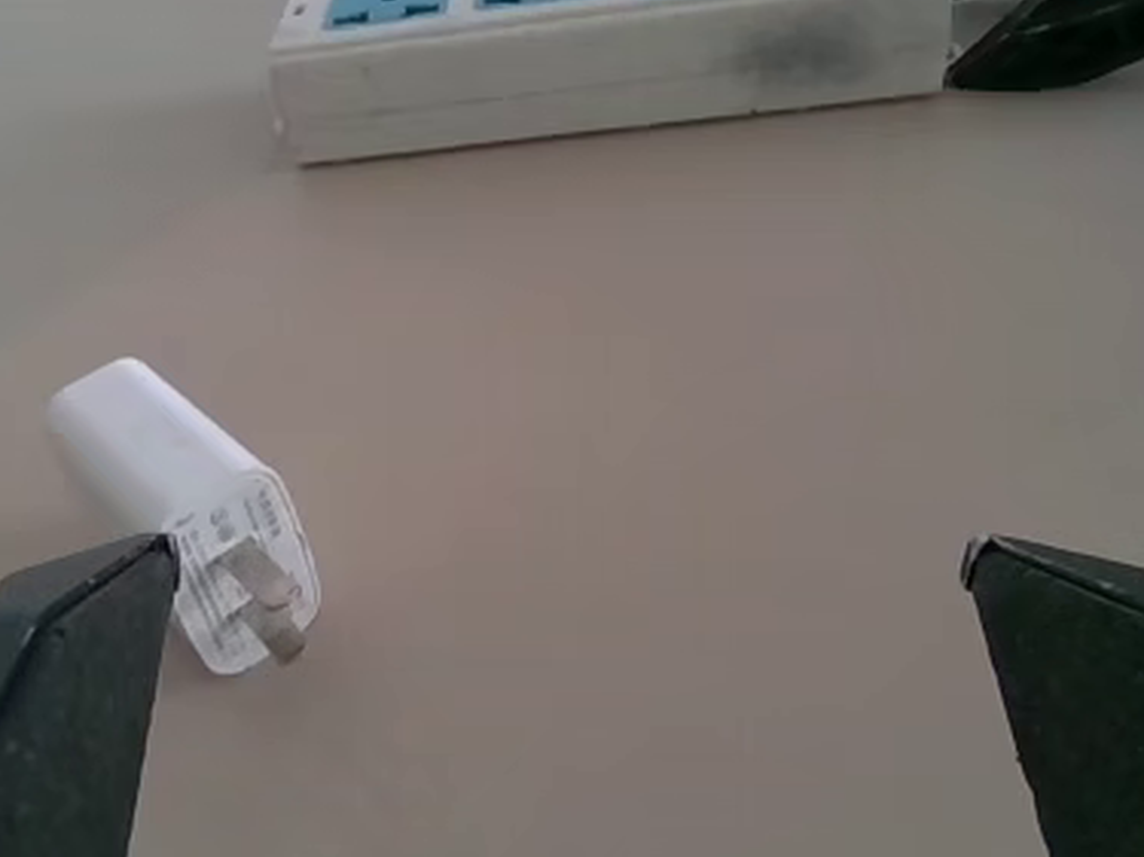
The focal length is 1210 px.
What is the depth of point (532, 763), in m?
0.19
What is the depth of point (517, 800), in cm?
18.8
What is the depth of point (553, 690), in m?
0.20
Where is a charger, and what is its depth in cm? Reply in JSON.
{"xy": [187, 510], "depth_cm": 18.5}
